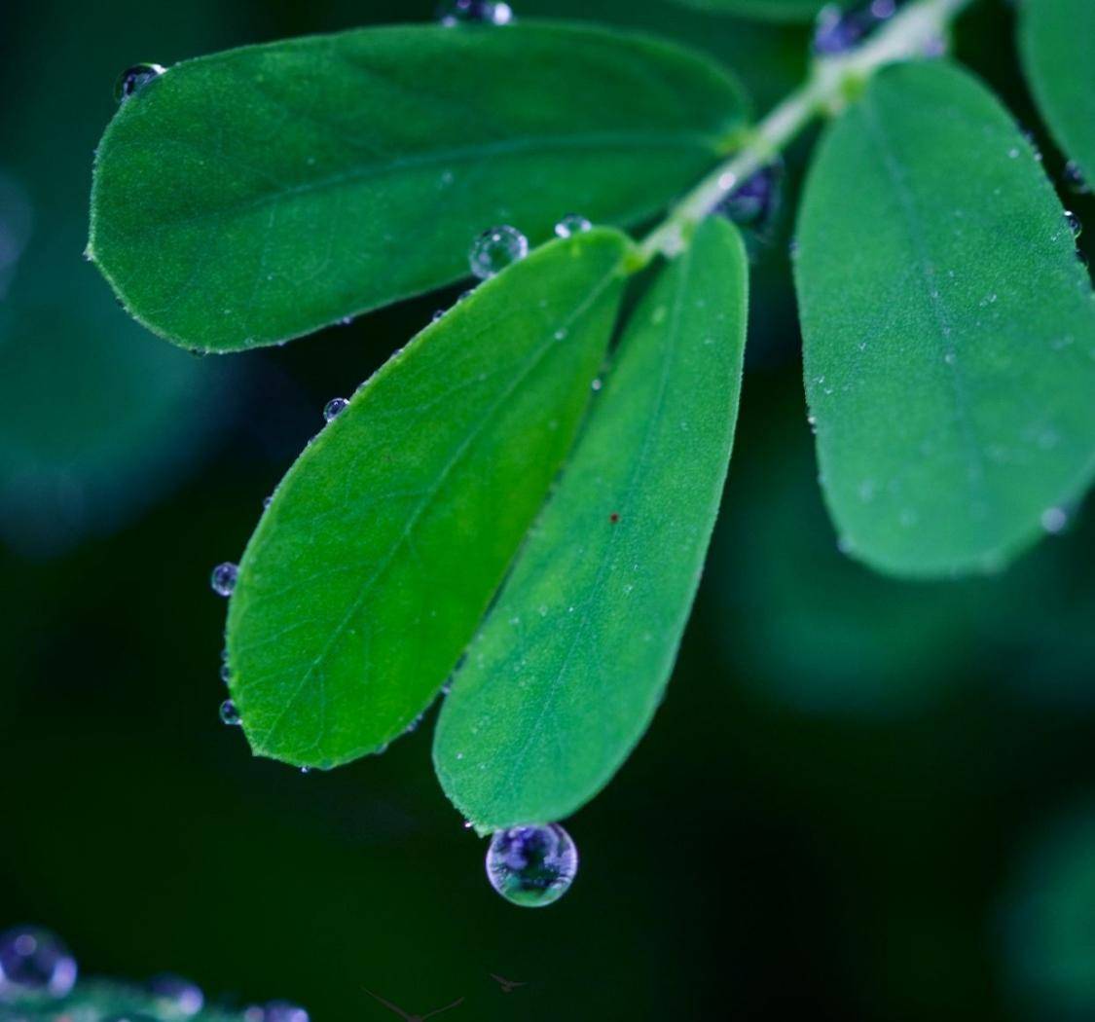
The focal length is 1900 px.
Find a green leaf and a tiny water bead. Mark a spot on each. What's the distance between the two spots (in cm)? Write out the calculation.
Green leaf: at (383, 167), depth ≈ 4.2 cm
Tiny water bead: at (531, 864), depth ≈ 4.0 cm
Difference across the image ≈ 1.5 cm
Depth difference = 4.2 − 4.0 = 0.2 cm
Distance = √(difference across the image² + depth difference²) = √(1.5² + 0.2²) = 1.5 cm
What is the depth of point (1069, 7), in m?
0.05
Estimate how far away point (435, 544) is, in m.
0.04
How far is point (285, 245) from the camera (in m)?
0.04
